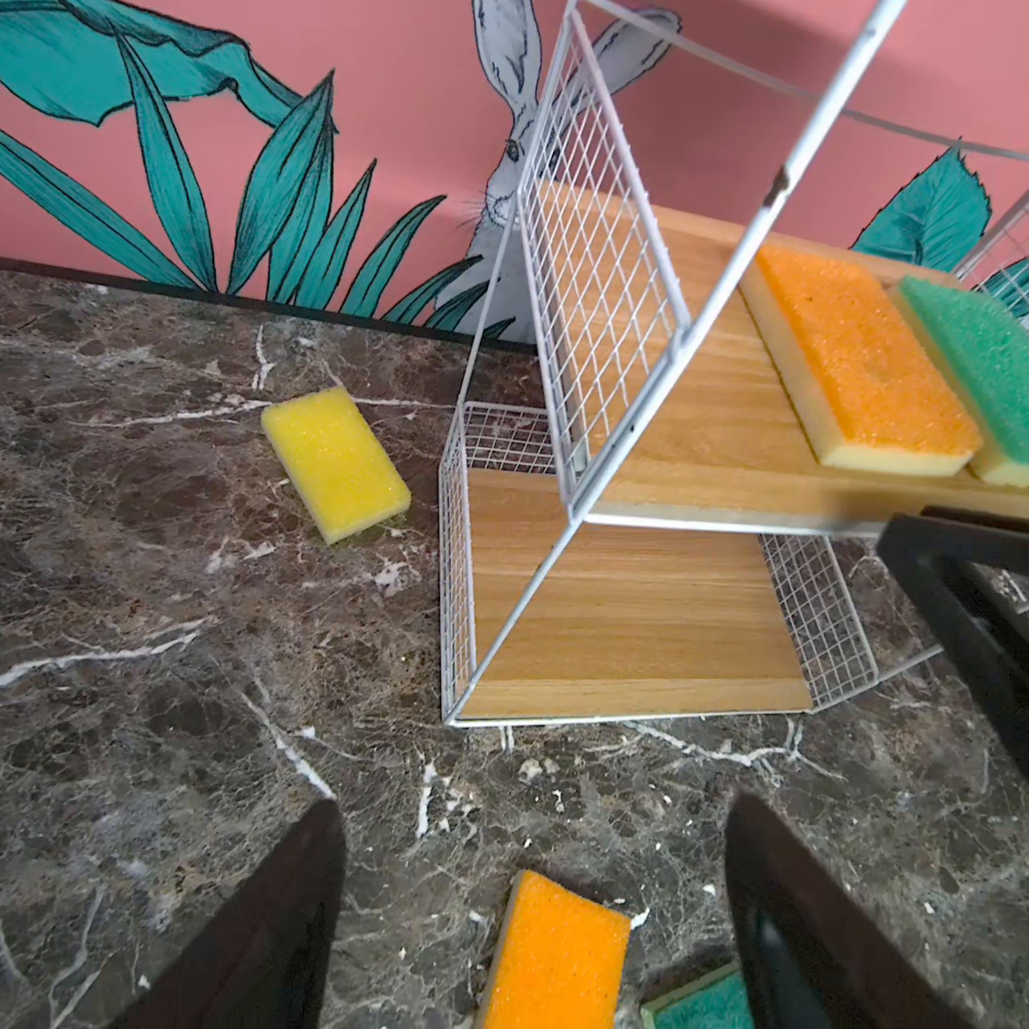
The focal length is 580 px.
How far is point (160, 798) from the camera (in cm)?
32.0
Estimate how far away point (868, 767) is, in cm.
46.5
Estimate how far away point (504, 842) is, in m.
0.362
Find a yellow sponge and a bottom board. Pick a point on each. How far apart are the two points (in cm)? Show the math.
Yellow sponge: pixel (333, 455), depth ~ 44.6 cm
Bottom board: pixel (652, 627), depth ~ 45.9 cm
Difference across the image ~ 27.9 cm
Depth difference = 45.9 - 44.6 = 1.3 cm
Distance = sqrt(difference across the image**2 + depth difference**2) = sqrt(27.9**2 + 1.3**2) = 27.9 cm
